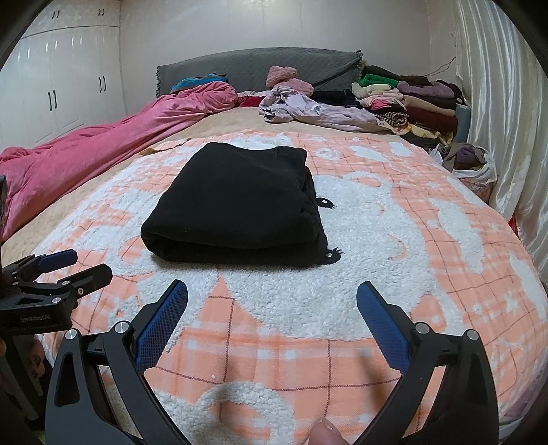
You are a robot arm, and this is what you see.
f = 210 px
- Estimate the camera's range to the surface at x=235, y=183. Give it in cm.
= 24
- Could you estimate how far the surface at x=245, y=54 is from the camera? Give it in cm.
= 156
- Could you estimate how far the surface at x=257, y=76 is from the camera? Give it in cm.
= 164
